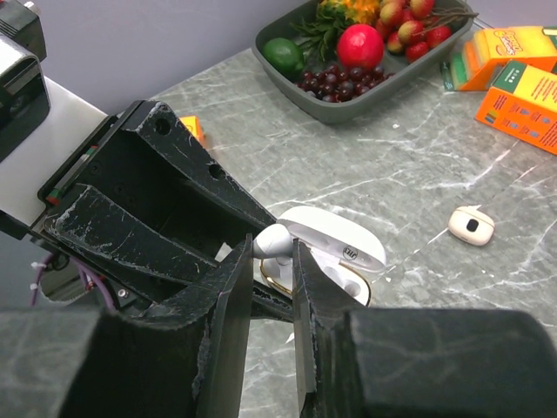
How far does the camera sit from the tiny white earbud at pixel 273,243? (in centimetres) A rough figure will do. approx. 14 centimetres
So if I just push forward from here, do I pass within 2 centimetres of the charging case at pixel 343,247? no
